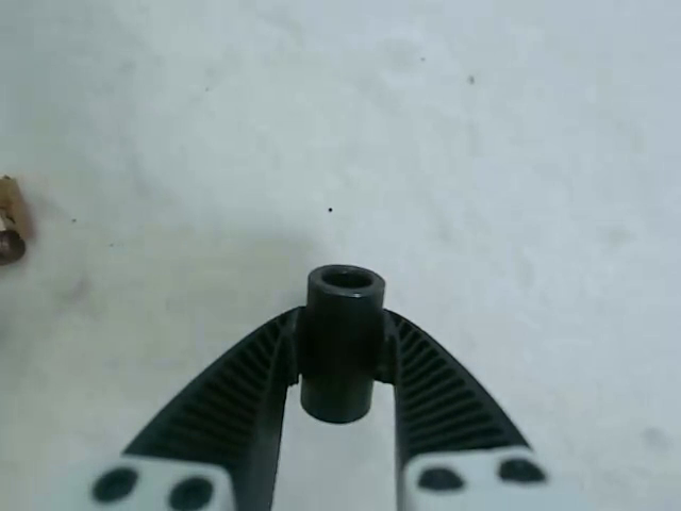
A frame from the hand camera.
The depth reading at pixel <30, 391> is 0.15m.
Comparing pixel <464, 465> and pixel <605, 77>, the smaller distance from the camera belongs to pixel <464, 465>.
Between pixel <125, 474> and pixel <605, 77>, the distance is 0.14m.
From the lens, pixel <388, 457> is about 0.16m away.
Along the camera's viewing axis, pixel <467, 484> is 0.07m out.
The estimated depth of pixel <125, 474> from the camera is 0.07m.
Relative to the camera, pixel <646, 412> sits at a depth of 0.15m.
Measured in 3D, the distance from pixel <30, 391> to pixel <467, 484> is 0.14m.
